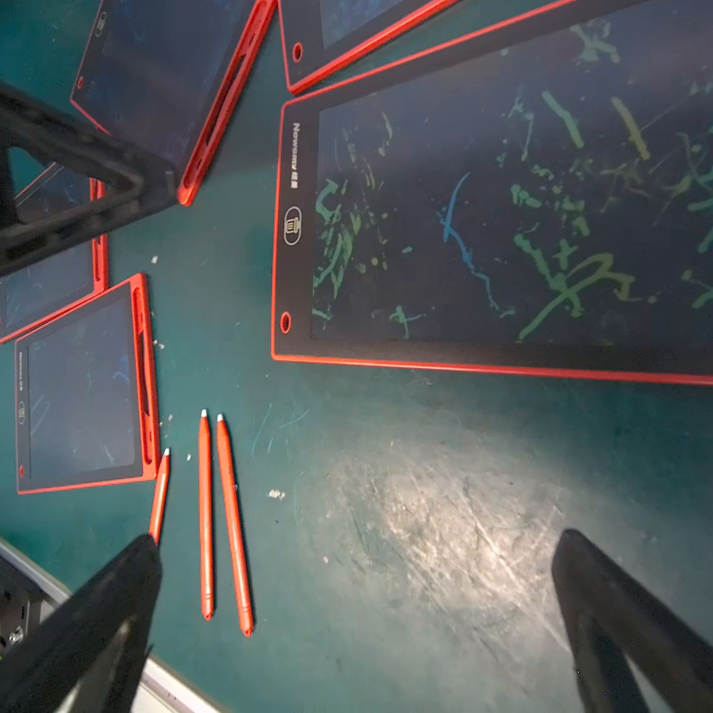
In the photo, does the writing tablet at (x=87, y=439) appear to the left of the hand? yes
How far apart are the fingertips and the stylus at (x=222, y=426) (cm)? Number only. 17.9
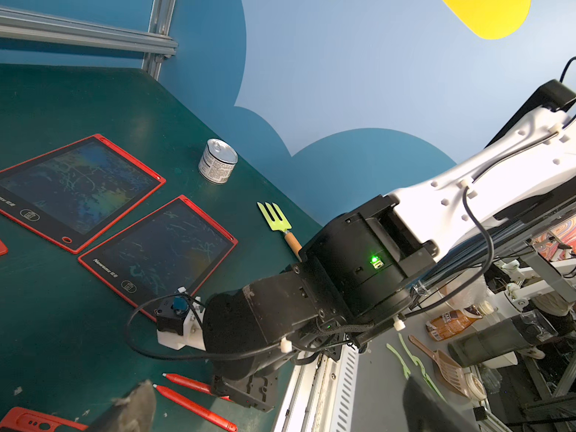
In the photo, does the red stylus at (x=164, y=391) appear to the left of the hand? yes
How far apart are the fingertips and the tablet at (x=65, y=193) (cm)? Number only. 42.7
